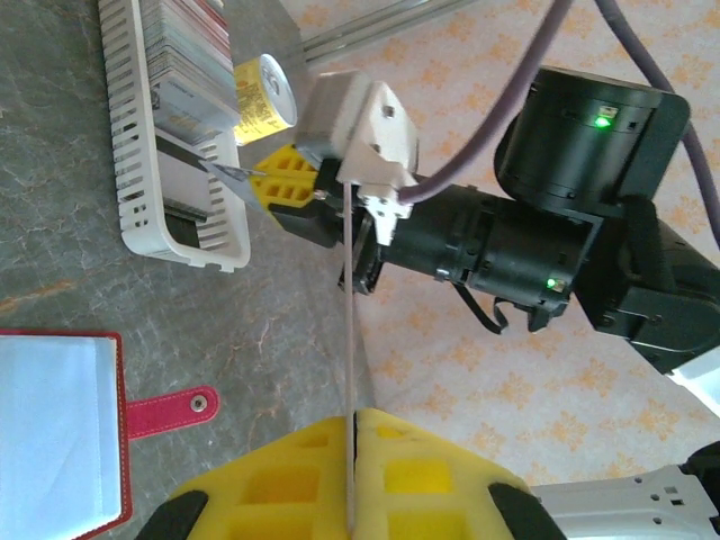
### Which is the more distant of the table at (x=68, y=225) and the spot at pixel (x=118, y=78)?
The spot at pixel (x=118, y=78).

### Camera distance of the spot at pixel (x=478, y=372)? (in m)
0.731 metres.

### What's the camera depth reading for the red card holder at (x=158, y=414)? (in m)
0.266 metres.

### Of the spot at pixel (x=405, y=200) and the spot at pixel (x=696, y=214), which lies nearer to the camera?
The spot at pixel (x=405, y=200).

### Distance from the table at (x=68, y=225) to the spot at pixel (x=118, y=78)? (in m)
0.113 metres.

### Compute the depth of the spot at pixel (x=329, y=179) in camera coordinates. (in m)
0.199 metres.

